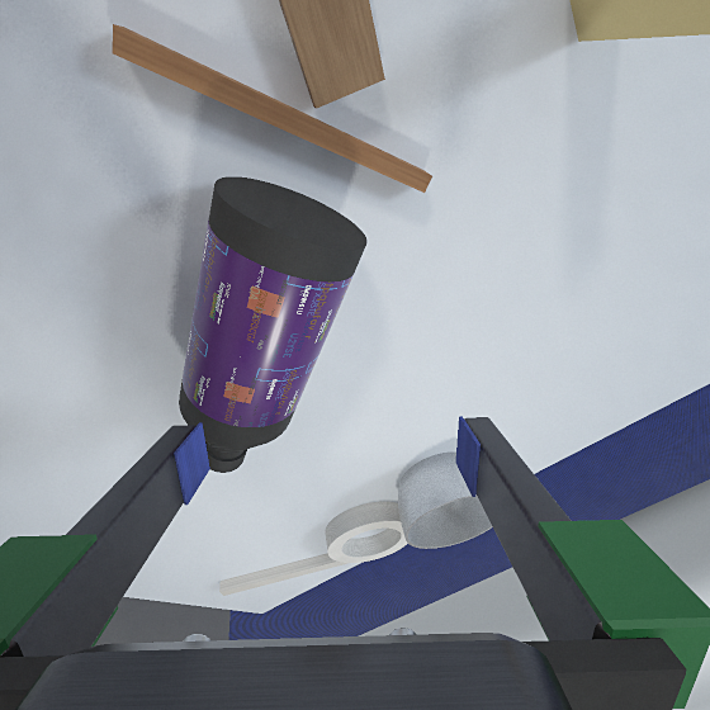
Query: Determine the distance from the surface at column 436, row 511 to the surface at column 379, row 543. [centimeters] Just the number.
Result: 9.9
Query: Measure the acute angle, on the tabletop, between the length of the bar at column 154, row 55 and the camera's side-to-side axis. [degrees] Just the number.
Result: 23
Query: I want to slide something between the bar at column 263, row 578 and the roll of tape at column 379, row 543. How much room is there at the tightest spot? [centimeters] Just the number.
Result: 0.7
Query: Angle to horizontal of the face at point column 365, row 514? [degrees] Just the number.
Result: 90
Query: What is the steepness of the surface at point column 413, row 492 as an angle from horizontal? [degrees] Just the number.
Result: 82
